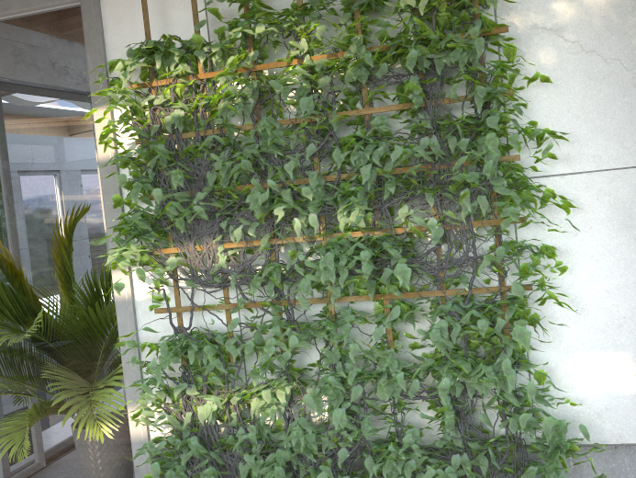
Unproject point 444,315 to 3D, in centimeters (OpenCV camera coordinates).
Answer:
(43, 26, 278)

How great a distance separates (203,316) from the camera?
3.05m

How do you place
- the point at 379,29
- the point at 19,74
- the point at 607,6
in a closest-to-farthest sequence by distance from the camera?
the point at 607,6 → the point at 379,29 → the point at 19,74

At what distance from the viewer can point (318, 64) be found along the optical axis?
9.24 feet

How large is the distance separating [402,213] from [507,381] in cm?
66

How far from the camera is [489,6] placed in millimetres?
2814

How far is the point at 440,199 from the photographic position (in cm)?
286

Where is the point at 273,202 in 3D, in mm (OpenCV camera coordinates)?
(-163, -134, 2989)

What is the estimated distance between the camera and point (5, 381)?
3.50 meters

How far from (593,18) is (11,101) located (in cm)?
230

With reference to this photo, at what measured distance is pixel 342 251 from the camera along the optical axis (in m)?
2.82

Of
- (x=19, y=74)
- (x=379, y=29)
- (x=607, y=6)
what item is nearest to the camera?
(x=607, y=6)

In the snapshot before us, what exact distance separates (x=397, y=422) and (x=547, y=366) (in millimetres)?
562

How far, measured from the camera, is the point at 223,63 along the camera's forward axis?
2.85m

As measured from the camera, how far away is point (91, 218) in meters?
3.32

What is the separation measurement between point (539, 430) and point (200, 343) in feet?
4.09

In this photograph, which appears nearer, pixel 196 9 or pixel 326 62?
pixel 326 62

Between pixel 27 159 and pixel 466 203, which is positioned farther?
pixel 27 159

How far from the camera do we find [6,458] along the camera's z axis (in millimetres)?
3530

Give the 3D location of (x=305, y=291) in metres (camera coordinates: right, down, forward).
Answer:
(-0.05, 0.18, 2.84)

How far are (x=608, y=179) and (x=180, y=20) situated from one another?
1676mm

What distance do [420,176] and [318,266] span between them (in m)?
0.47

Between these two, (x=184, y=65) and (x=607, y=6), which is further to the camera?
(x=184, y=65)
